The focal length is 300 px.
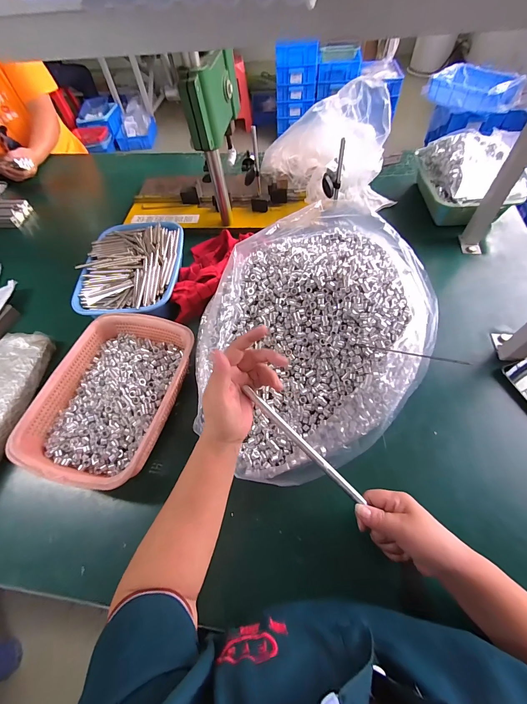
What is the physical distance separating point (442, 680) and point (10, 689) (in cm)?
126.1

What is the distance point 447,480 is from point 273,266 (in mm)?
447

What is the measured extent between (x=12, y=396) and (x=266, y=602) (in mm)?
537

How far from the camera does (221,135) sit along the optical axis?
60.9 cm

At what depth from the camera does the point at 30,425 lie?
1.527 ft

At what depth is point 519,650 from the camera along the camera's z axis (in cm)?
30.0

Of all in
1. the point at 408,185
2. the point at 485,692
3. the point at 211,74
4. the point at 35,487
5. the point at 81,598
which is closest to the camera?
the point at 485,692

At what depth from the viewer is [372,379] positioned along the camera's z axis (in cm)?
45.9

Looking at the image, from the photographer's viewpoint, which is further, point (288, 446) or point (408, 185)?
point (408, 185)

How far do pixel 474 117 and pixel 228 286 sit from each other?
188.8 cm

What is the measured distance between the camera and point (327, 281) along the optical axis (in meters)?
0.494

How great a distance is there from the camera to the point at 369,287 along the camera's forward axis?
19.55 inches

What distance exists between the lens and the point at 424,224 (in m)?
0.733

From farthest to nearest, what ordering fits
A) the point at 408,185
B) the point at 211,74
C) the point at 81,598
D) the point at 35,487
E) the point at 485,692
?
the point at 408,185, the point at 211,74, the point at 35,487, the point at 81,598, the point at 485,692

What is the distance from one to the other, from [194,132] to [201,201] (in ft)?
0.894

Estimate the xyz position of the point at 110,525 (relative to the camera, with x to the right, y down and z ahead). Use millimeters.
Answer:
(-226, 256, 436)

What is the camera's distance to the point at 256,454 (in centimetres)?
45.5

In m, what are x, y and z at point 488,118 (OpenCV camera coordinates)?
(1.162, -1.201, 1.523)

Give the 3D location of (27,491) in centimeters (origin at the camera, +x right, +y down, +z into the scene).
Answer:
(-37.3, 22.0, 46.6)

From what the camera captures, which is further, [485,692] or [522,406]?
[522,406]

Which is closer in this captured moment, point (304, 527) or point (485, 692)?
point (485, 692)

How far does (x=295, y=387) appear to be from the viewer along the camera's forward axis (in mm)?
496

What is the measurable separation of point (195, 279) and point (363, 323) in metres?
0.360
